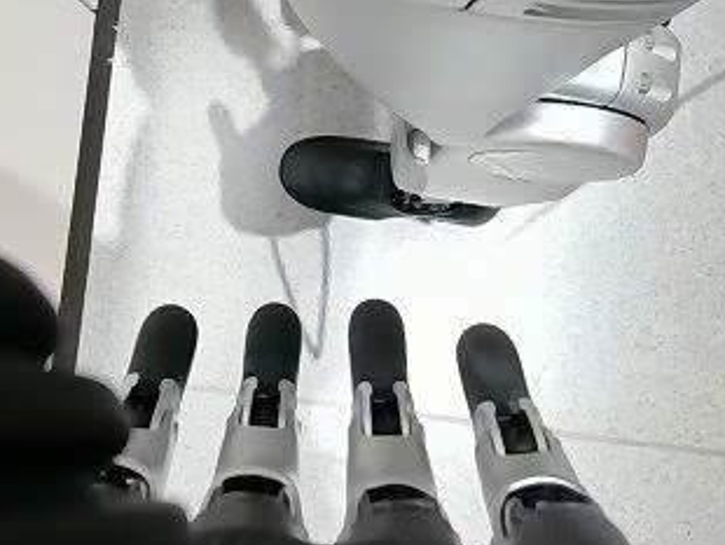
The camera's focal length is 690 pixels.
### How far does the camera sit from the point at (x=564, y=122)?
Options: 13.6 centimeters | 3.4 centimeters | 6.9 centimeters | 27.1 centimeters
27.1 centimeters

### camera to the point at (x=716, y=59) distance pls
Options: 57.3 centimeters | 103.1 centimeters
57.3 centimeters

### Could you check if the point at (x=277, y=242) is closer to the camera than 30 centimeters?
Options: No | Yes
No

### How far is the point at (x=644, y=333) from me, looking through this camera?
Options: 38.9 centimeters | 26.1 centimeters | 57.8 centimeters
57.8 centimeters

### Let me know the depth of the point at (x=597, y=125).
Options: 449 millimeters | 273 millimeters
273 millimeters

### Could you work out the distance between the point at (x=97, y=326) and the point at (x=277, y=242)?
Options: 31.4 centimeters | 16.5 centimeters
16.5 centimeters

